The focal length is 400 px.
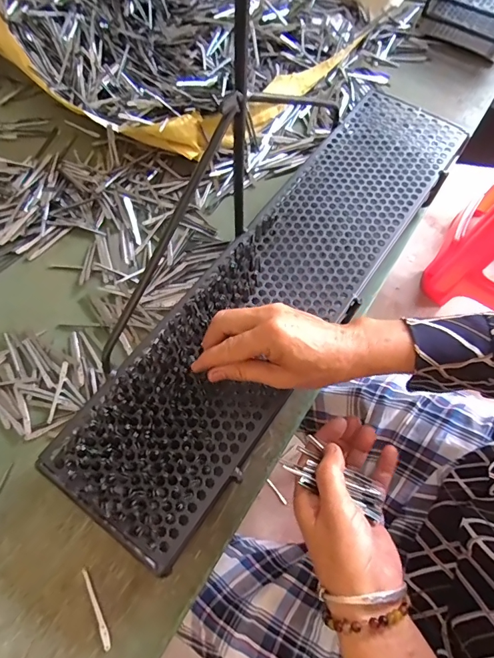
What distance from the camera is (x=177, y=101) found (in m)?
0.54

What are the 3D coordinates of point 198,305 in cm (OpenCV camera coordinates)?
(-4.8, -2.3, 40.0)

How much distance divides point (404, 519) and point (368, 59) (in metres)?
0.71

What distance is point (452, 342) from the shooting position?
1.060 ft

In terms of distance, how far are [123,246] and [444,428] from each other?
0.44m

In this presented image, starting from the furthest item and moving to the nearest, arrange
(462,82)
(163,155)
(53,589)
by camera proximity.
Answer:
(462,82) > (163,155) > (53,589)

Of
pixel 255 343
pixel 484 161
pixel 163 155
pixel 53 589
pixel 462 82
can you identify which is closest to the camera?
pixel 255 343

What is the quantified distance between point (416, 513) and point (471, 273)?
2.753 feet

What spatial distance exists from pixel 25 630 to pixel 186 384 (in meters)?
0.25

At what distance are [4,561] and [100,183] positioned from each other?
0.45 m

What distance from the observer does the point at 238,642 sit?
401 mm

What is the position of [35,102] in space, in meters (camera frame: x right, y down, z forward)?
(-0.335, -0.358, 0.639)

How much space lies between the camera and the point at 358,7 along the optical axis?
747 mm

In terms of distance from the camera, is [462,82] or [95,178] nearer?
[95,178]

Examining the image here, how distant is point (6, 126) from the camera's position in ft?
2.00

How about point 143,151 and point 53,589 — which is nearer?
point 53,589

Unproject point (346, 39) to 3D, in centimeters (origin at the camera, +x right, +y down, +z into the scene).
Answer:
(17.4, -50.3, 70.3)

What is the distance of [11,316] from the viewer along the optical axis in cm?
47.8

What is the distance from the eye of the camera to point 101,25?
60.3 cm

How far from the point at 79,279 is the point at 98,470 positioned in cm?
25.2

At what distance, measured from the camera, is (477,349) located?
0.32 meters

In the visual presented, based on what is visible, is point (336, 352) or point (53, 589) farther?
point (53, 589)

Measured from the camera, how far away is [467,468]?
0.39 m
